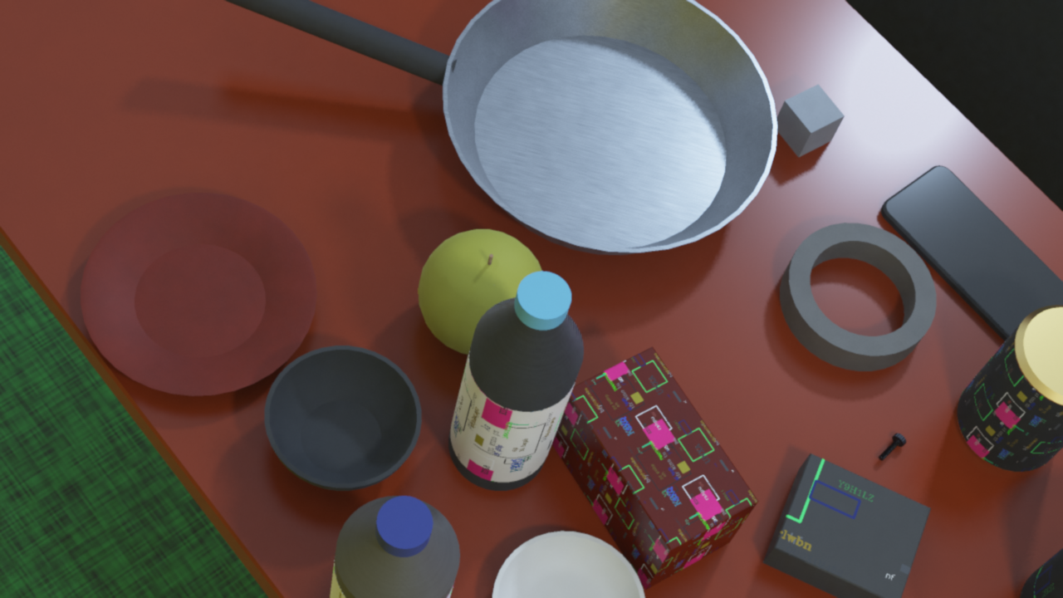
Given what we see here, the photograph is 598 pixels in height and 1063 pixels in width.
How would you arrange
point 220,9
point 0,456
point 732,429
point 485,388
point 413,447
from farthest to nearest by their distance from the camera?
1. point 0,456
2. point 220,9
3. point 732,429
4. point 413,447
5. point 485,388

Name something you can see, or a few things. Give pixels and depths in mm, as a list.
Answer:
- cube (808, 120): 1220 mm
- bolt (895, 443): 1132 mm

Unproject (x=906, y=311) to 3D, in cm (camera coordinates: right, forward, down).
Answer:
(26.5, 118.6, 0.9)

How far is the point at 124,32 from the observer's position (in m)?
1.210

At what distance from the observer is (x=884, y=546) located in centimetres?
107.0

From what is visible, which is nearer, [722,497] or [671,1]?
[722,497]

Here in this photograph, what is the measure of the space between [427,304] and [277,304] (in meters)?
0.105

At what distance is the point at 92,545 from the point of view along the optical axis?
6.467 ft

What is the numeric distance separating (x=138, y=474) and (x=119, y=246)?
3.161 ft

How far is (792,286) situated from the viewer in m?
1.160

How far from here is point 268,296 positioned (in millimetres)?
1119

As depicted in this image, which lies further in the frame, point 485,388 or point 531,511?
point 531,511

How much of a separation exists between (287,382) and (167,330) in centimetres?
9.5

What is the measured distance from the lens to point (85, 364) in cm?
208.0

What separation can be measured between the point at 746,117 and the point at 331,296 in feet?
1.090

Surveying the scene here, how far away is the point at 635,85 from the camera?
4.096 feet

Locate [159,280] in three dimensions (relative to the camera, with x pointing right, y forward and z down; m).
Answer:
(-0.247, 1.114, -0.012)

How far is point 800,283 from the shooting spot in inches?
45.73
